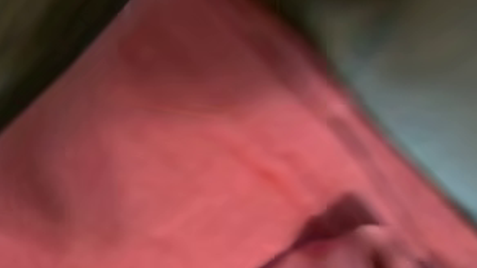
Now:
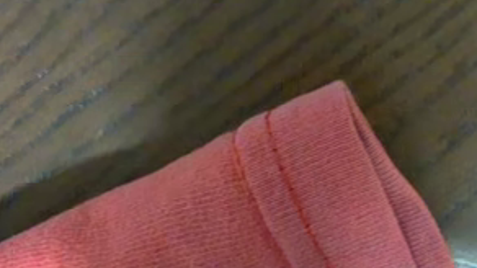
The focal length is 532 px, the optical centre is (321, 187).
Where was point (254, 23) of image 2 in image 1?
out of view
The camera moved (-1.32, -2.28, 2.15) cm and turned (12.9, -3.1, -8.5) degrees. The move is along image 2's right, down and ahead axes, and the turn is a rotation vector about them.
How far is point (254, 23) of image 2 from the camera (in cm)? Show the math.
In image 1: out of view, so can't triangulate
Depth: about 9.6 cm
